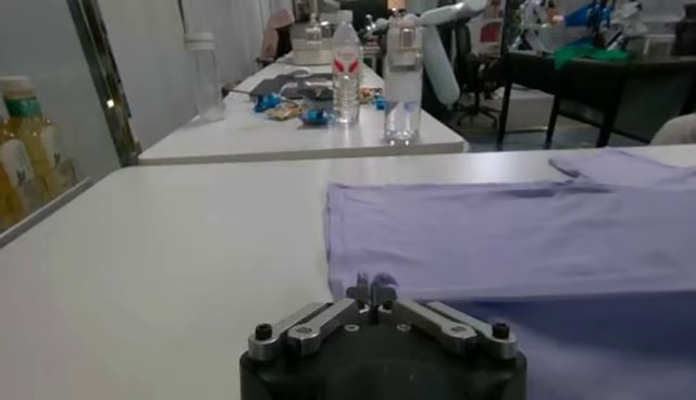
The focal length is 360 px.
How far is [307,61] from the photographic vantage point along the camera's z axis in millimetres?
2039

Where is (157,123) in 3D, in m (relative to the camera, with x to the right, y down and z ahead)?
(-1.171, -0.504, 2.183)

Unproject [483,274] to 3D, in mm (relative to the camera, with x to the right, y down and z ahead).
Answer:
(117, 59, 310)

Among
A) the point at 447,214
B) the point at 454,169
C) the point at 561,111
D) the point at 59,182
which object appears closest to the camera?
the point at 447,214

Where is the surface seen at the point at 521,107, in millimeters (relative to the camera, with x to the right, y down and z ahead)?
(2013, -1147, 4147)

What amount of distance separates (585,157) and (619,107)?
75.31 inches

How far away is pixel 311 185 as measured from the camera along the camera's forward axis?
0.496m

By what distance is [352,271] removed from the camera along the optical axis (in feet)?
1.036

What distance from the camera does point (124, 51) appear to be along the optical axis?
1.868 metres

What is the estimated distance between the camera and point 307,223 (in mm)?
404

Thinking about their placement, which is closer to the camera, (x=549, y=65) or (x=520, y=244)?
(x=520, y=244)

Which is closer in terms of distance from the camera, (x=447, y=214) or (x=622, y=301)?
(x=622, y=301)

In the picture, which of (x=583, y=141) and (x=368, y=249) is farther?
(x=583, y=141)

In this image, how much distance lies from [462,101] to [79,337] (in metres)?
4.280

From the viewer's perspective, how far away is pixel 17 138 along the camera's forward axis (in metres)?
0.549

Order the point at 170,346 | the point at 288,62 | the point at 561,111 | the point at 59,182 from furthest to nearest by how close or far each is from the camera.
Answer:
the point at 561,111, the point at 288,62, the point at 59,182, the point at 170,346

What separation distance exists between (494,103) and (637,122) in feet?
6.436

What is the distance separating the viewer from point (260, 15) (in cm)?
521.6

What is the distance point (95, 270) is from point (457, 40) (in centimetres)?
395.0

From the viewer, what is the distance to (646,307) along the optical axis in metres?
0.274

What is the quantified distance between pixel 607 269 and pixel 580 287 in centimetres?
4.8

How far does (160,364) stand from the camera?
240 mm

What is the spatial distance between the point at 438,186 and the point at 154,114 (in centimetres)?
219.1
